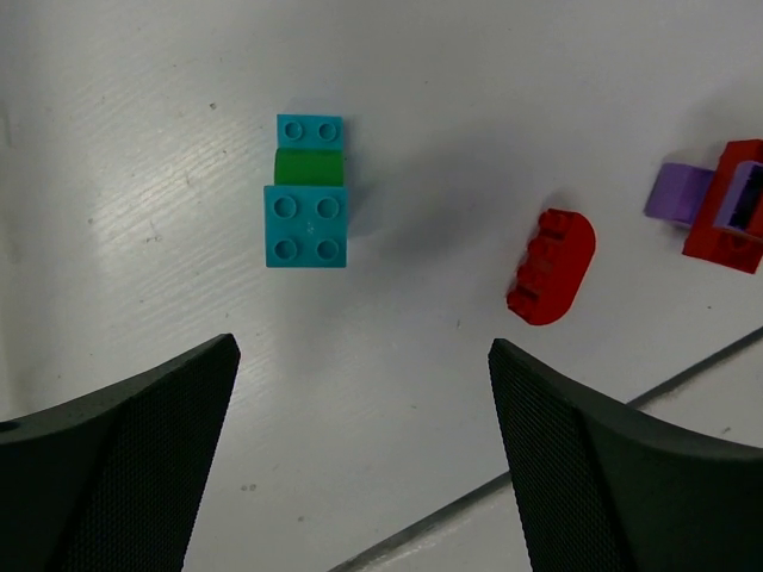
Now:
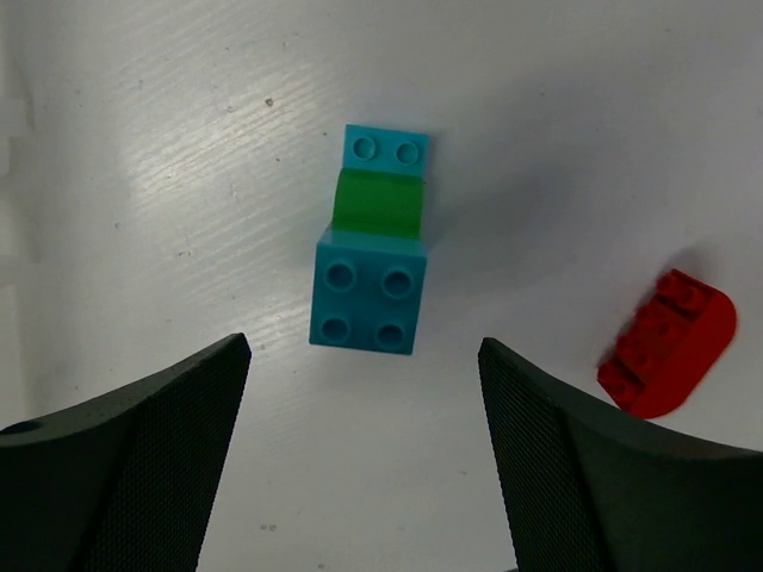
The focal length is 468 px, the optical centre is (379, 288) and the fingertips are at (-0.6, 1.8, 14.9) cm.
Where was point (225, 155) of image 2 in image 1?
[180, 152]
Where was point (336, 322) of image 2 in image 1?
[285, 243]
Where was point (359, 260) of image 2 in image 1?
[297, 195]
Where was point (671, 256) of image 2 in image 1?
[545, 199]
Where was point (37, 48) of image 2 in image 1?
[12, 76]
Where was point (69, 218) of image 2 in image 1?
[46, 219]
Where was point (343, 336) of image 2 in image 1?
[292, 255]
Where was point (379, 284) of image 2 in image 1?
[314, 211]
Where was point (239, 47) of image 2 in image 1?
[184, 64]
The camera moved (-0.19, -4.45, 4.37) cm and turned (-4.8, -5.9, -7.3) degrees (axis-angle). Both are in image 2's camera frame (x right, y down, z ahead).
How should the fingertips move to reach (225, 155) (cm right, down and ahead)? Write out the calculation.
In image 1: (180, 152)
Lens distortion: small
With the camera's turn undone = (180, 152) rotated by (4.8, 5.9, 7.3) degrees = (251, 93)
Parallax in y = 93 - 155 = -62 px
Pixels from centre = 93 - 288 = -195 px
Depth = (focal length * move down - pixels from centre * move ahead) / parallax = (468 * (-4.45) - (-195) * 4.37) / (-62) = (-2082.6 - (-852.15)) / (-62) = -1230.45 / (-62) = 19.8 cm
Right of the camera = (x - centre x) * depth / focal length = (225 - 379) * 19.8 / 468 = -6.5 cm
Down from the camera = (y - centre y) * depth / focal length = (155 - 288) * 19.8 / 468 = -5.6 cm
From the fingertips = (right, down, depth) - fingertips = (-6.5, -5.6, 19.8) - (-0.6, 1.8, 14.9) = (-5.9, -7.4, 4.9) cm
Between the fingers? no
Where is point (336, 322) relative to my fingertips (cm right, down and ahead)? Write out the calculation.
In image 1: (285, 243)
Lens distortion: small
With the camera's turn undone = (285, 243) rotated by (4.8, 5.9, 7.3) degrees = (342, 195)
Parallax in y = 195 - 322 = -127 px
Pixels from centre = 195 - 288 = -93 px
Depth = (focal length * move down - pixels from centre * move ahead) / parallax = (468 * (-4.45) - (-93) * 4.37) / (-127) = (-2082.6 - (-406.41)) / (-127) = -1676.19 / (-127) = 13.2 cm
Right of the camera = (x - centre x) * depth / focal length = (336 - 379) * 13.2 / 468 = -1.2 cm
Down from the camera = (y - centre y) * depth / focal length = (322 - 288) * 13.2 / 468 = 1.0 cm
From the fingertips = (right, down, depth) - fingertips = (-1.2, 1.0, 13.2) - (-0.6, 1.8, 14.9) = (-0.6, -0.8, -1.7) cm
Between the fingers? no
